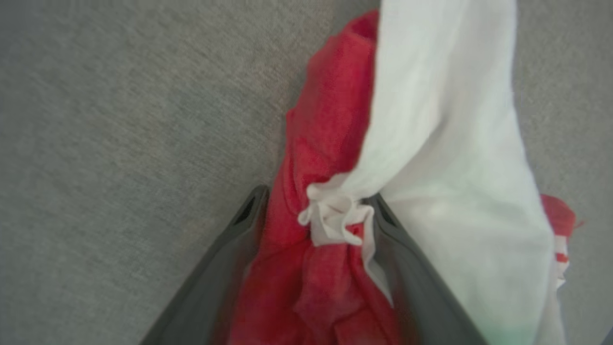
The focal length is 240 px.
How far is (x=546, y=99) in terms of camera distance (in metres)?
0.10

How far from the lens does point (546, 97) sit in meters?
0.10

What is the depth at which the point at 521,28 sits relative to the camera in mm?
86

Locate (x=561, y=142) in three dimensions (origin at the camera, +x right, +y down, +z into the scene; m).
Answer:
(0.120, -0.013, 0.104)

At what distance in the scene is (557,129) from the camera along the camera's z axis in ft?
0.33

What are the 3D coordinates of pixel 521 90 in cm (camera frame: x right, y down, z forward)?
(8.8, -3.3, 9.2)

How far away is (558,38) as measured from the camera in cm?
9.1

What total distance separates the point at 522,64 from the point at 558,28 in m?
0.03

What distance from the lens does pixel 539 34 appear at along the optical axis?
88 mm

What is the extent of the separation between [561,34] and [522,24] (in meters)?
0.02

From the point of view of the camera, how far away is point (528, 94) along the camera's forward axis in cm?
9.3

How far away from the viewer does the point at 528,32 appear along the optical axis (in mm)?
87
